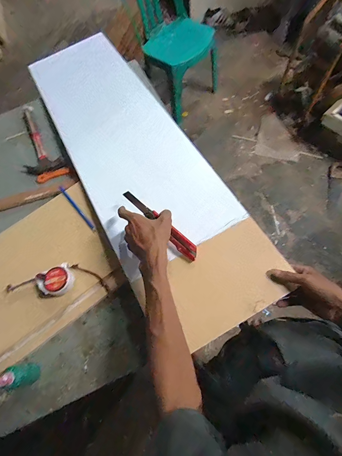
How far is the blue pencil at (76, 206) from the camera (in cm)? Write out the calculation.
Edge pixels: (59, 187), (94, 229)
True span across the line of sight ≈ 14.3 cm
Span in pixels = sqrt((94 - 59)^2 + (229 - 187)^2) = 55 px
Focal length ≈ 250 px
Depth = focal length * true span / span in pixels = 250 * 14.3 / 55 = 65.0 cm
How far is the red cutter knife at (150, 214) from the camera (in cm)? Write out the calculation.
Edge pixels: (126, 192), (196, 257)
True span across the line of sight ≈ 20.4 cm
Span in pixels = sqrt((196 - 126)^2 + (257 - 192)^2) = 96 px
Depth = focal length * true span / span in pixels = 250 * 20.4 / 96 = 53.1 cm
